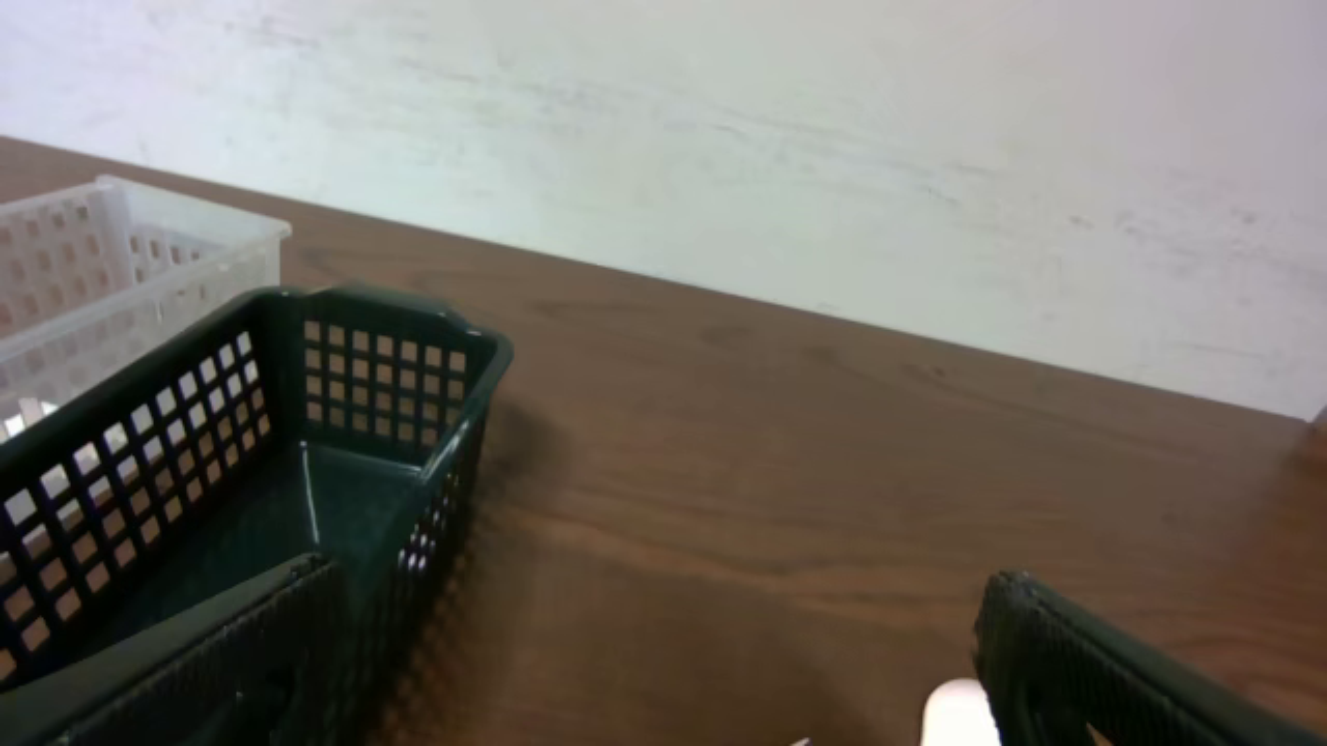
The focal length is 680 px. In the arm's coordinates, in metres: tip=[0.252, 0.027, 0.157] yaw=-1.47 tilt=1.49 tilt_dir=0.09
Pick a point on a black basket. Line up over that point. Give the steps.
Black basket: at (274, 446)
Going straight down, the gripper lands: below the image
Gap right in the image ≈ -0.180 m
Gap up in the image ≈ 0.214 m
Image right, in the arm's axes = (cos(yaw), sin(yaw)) = (cos(-1.47), sin(-1.47)) = (0.101, -0.995)
Image up, in the arm's axes = (-sin(yaw), cos(yaw)) = (0.995, 0.101)
Move = gap right × image right + gap up × image up = -0.180 × (0.101, -0.995) + 0.214 × (0.995, 0.101) = (0.195, 0.201) m
Target = tip + move = (0.252, 0.027) + (0.195, 0.201) = (0.447, 0.228) m
Distance to move = √(0.195² + 0.201²) = 0.280 m
Already lined up (within 0.02 m)? 0.280 ≥ 0.02, so no
